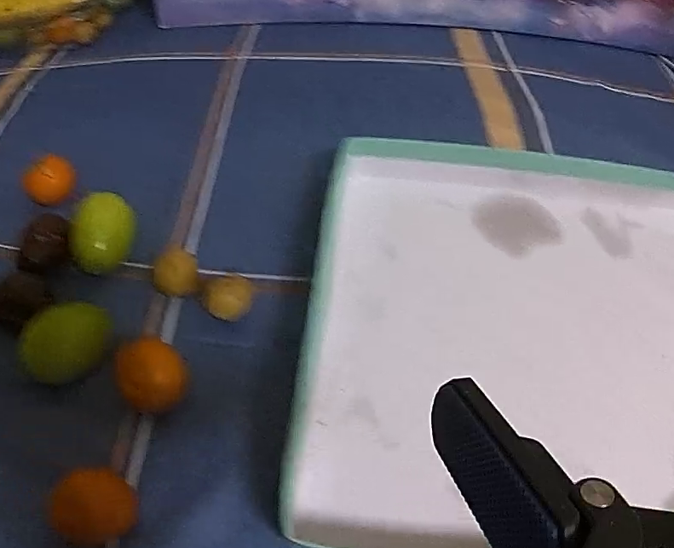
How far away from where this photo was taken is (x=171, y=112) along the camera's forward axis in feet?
1.225

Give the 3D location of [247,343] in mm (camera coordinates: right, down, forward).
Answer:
(-45, 36, 266)

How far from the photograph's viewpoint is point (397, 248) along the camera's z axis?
301 mm

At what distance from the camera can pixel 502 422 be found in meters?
0.093

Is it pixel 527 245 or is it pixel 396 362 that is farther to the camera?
pixel 527 245

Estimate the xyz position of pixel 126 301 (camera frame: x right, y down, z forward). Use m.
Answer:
(-0.117, 0.017, 0.277)

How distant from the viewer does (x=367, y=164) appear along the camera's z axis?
325mm

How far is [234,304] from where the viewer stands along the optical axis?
0.861ft

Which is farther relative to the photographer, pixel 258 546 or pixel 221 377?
pixel 221 377

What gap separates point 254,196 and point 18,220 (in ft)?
0.544

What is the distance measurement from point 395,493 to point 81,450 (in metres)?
0.150

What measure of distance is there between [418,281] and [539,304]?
7.2cm

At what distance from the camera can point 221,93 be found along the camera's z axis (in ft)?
1.269

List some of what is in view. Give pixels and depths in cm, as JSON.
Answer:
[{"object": "loose fruits", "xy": [66, 343], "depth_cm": 22.9}, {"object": "empty tray", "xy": [537, 321], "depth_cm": 27.4}]

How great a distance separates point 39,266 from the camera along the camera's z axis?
0.263 meters

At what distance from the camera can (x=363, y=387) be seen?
25.1cm

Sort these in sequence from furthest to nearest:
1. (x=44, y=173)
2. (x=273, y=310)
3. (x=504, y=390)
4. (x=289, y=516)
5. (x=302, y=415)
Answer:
1. (x=44, y=173)
2. (x=273, y=310)
3. (x=504, y=390)
4. (x=302, y=415)
5. (x=289, y=516)

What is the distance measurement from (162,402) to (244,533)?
0.071 m
